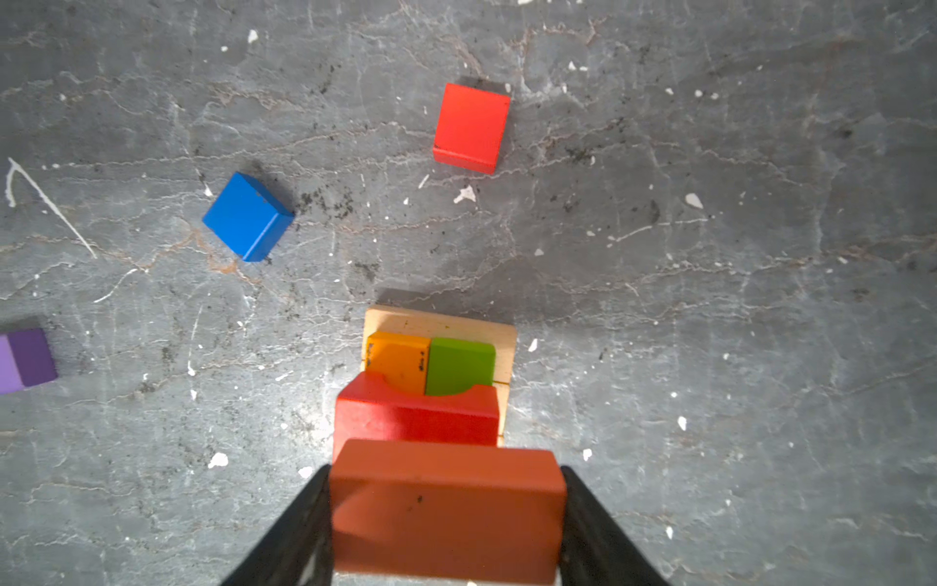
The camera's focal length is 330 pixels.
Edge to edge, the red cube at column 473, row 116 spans 1.2 inches.
